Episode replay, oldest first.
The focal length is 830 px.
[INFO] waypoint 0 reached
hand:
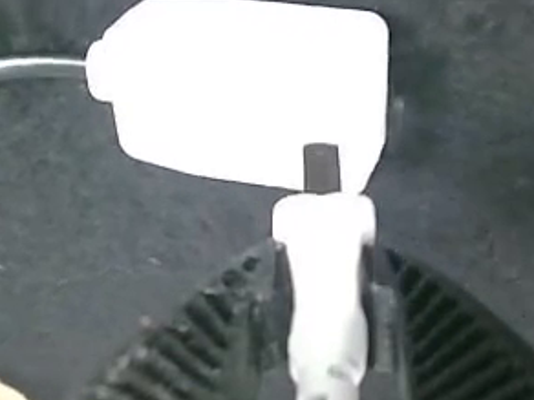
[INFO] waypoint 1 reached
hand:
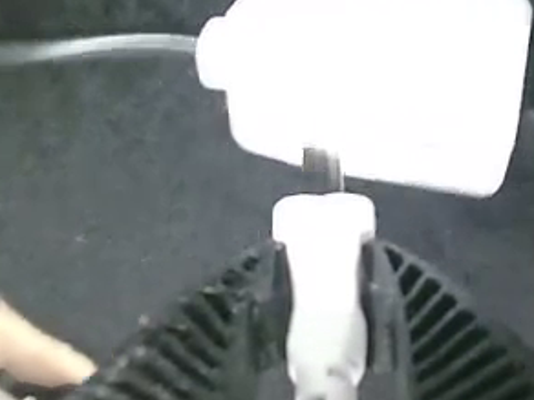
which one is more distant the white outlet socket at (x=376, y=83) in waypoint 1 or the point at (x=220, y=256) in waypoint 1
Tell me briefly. Probably the point at (x=220, y=256) in waypoint 1.
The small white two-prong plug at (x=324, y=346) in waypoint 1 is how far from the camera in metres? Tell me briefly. That's 0.128 m.
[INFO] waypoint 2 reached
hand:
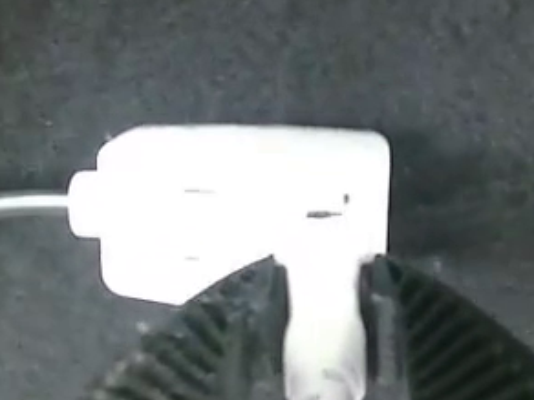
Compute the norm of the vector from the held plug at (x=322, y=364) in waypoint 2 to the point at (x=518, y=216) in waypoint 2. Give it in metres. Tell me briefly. roughly 0.039 m
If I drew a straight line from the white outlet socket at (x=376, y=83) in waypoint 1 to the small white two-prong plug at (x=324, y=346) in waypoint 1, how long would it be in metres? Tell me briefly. 0.043 m or so.
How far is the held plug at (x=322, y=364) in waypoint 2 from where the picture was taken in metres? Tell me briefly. The depth is 0.123 m.
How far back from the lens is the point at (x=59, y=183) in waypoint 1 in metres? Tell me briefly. 0.198 m, roughly.
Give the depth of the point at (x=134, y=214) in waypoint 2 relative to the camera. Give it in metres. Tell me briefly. 0.146 m or so.
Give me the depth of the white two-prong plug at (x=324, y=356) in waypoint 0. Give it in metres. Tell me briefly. Somewhere near 0.128 m.
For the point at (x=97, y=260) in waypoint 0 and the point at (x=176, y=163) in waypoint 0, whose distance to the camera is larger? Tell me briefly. The point at (x=97, y=260) in waypoint 0 is the farther one.
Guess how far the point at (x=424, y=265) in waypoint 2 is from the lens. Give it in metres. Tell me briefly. The depth is 0.141 m.
